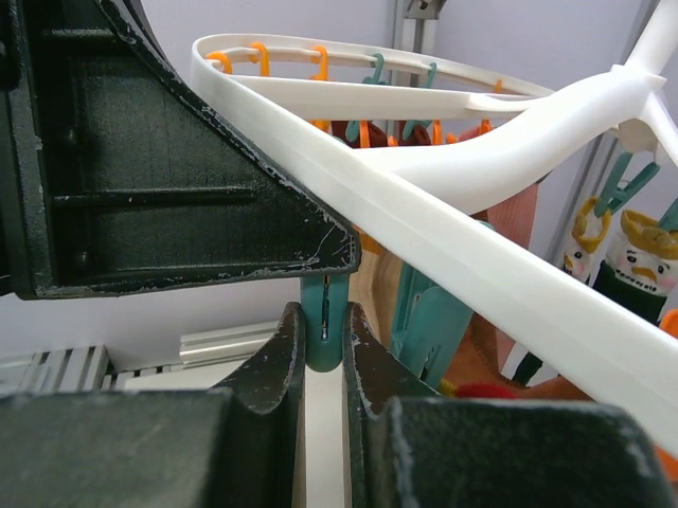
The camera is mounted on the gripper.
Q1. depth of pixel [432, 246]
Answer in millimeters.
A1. 92

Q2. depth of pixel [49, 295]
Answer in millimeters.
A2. 91

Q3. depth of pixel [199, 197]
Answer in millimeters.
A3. 100

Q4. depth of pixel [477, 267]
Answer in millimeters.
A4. 86

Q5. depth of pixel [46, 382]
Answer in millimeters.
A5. 530

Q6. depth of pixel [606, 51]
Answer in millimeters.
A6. 510

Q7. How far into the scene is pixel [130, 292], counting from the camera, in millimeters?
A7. 97

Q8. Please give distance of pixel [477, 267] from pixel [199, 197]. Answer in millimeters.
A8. 66

